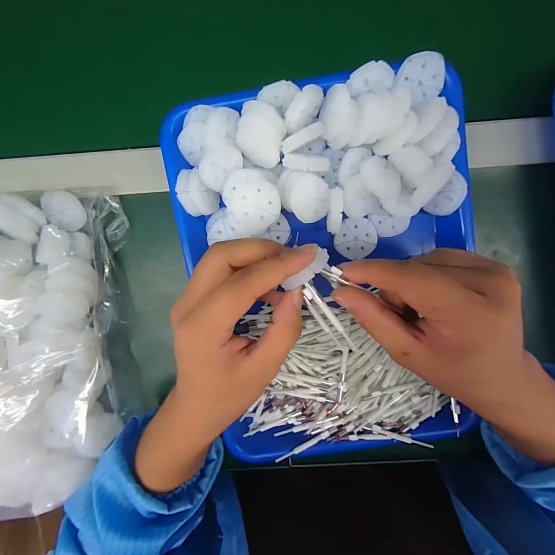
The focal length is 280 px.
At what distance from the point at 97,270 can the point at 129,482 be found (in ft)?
0.590

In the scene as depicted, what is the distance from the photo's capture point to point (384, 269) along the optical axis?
171mm

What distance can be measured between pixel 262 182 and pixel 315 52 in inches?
28.05

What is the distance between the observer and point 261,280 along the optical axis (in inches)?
6.54

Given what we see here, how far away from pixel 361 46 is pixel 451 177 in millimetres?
666

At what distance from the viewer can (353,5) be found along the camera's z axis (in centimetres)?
64.5

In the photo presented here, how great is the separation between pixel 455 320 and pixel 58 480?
0.383 metres

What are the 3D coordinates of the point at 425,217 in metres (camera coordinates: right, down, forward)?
(0.140, -0.057, 0.267)

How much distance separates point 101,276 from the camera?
26.6cm

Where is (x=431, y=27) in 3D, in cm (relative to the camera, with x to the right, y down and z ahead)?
(32.6, -53.2, 60.1)

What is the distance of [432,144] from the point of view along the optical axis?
0.222 metres

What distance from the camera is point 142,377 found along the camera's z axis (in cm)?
30.6

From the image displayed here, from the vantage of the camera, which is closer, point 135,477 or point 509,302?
point 509,302

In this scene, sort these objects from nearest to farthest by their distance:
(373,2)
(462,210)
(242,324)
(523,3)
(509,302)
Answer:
(509,302) < (242,324) < (462,210) < (523,3) < (373,2)

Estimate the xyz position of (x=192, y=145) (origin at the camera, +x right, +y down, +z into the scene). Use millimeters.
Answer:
(-73, -112, 240)

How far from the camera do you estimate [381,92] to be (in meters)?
0.217

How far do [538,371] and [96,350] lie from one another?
0.365m

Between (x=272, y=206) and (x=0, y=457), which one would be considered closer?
(x=272, y=206)

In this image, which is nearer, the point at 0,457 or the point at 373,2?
the point at 0,457

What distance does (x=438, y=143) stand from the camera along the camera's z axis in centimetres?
22.0

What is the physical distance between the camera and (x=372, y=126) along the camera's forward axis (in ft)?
0.717

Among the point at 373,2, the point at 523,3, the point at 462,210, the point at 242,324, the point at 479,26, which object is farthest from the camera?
the point at 373,2

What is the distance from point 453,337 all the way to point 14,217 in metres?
0.355
